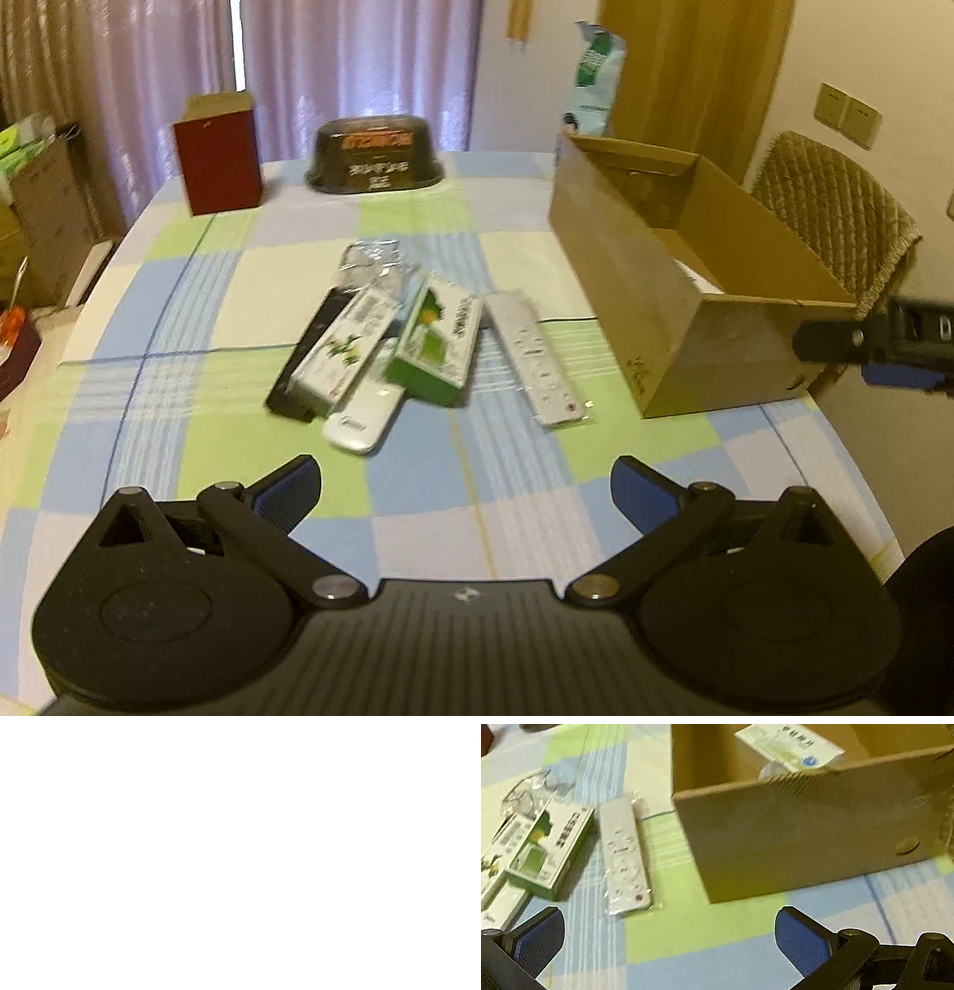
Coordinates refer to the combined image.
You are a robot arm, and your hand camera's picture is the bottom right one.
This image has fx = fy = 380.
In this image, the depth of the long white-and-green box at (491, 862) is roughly 39 cm.
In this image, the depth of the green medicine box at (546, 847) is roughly 38 cm.
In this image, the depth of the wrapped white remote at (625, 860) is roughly 37 cm.
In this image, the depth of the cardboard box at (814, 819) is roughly 25 cm.
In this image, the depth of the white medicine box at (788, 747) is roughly 40 cm.
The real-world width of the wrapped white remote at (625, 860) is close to 4 cm.
